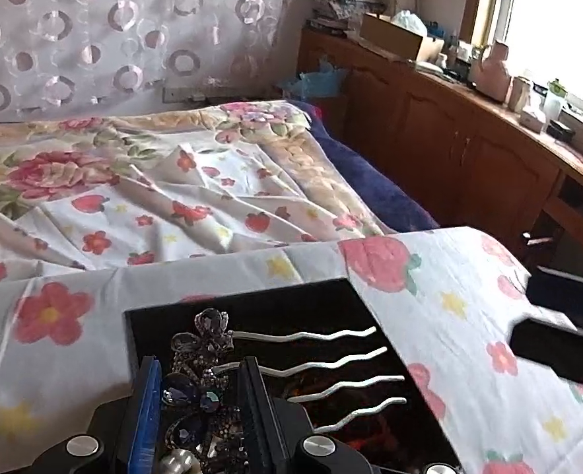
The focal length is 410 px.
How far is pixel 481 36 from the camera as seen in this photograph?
5.436 feet

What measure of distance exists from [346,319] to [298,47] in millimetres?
2140

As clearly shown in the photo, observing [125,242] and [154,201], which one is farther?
[154,201]

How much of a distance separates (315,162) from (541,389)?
89.4 centimetres

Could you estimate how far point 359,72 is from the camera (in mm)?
1767

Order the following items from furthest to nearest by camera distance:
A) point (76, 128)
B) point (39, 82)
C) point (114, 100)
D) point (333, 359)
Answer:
point (114, 100) → point (39, 82) → point (76, 128) → point (333, 359)

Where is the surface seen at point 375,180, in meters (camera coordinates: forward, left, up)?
(1.102, -0.234, 0.155)

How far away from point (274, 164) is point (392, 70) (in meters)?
0.908

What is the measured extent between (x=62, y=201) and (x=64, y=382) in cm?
67.5

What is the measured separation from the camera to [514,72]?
1389mm

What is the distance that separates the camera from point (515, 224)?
125.2cm

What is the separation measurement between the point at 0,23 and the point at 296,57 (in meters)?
1.506

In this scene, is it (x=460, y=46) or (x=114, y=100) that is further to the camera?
(x=114, y=100)

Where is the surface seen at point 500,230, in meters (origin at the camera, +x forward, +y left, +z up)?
(1.310, -0.748, 0.037)

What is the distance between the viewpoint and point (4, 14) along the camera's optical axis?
1218mm

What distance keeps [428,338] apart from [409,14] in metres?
1.691

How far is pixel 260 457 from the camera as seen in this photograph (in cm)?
7.7

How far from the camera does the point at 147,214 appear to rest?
76.6 cm

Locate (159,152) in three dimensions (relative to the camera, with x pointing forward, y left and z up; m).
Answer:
(0.968, 0.324, 0.218)

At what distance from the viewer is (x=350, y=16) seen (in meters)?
1.814

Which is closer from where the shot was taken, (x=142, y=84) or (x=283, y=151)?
(x=283, y=151)

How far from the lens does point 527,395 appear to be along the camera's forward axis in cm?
26.5

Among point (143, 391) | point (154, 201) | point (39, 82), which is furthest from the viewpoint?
point (39, 82)
